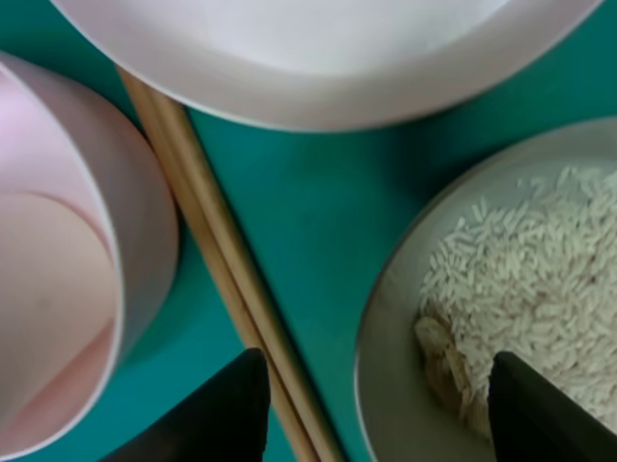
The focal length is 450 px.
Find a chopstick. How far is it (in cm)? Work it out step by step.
Location: (175, 143)
Endpoints: (211, 272), (249, 255)
Size in the image = √((249 − 211)² + (272 − 255)²) = 42 px
True size ≈ 1.4 cm
Depth = focal length × true size ÷ size in the image = 450 × 1.4 ÷ 42 = 15.0 cm
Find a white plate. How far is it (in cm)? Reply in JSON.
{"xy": [320, 43], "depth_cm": 13.3}
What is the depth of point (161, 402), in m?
0.172
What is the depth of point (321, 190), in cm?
14.9
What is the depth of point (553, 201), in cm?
13.2
